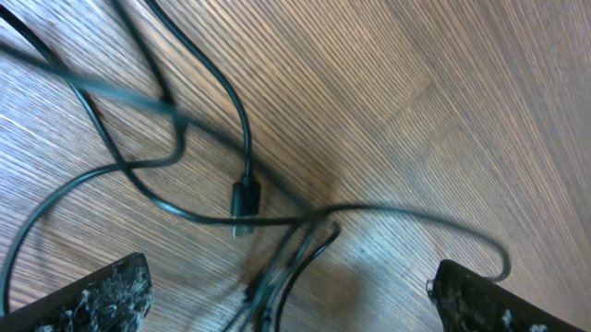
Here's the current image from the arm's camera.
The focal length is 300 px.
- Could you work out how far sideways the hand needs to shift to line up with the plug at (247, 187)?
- The lateral shift required before the jaws line up with the plug at (247, 187) is 2.5 centimetres left.
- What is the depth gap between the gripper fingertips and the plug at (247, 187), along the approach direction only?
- Only counting the approach direction, the plug at (247, 187) is forward of the fingertip plane by 6.6 centimetres.
